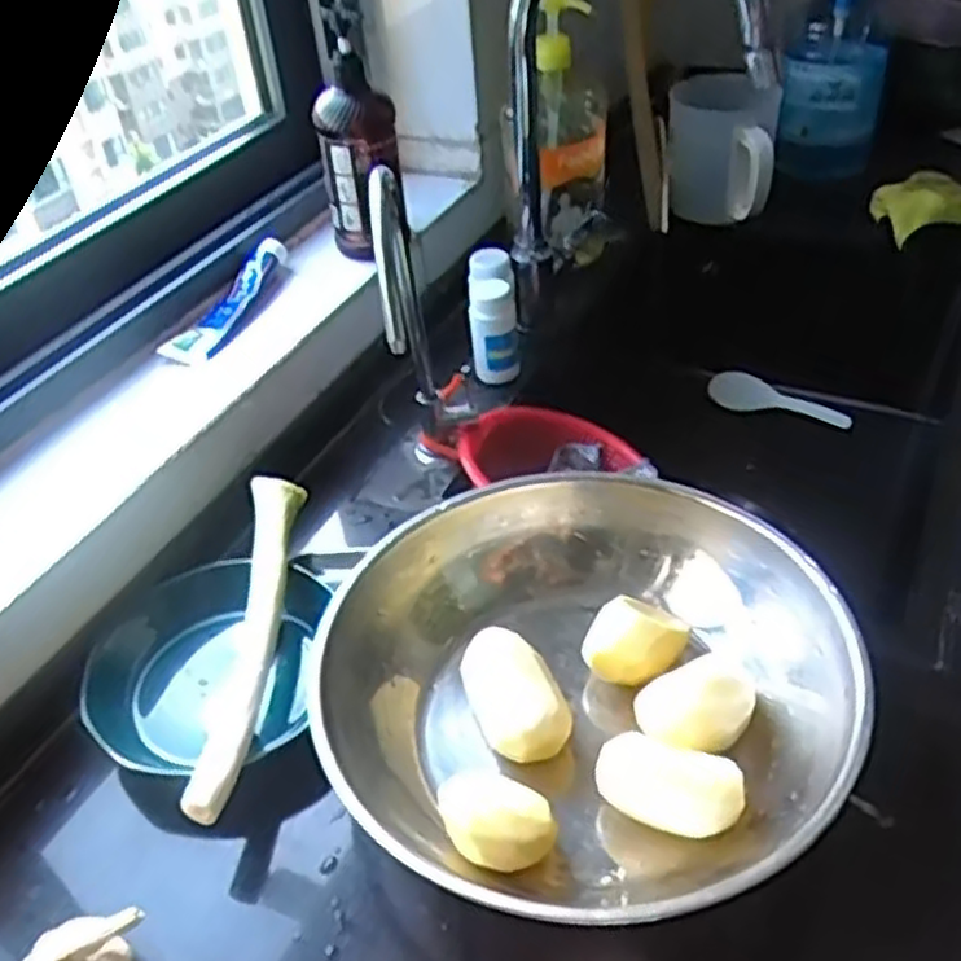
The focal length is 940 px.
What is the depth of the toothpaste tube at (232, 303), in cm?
81.8
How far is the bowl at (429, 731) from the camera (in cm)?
56.7
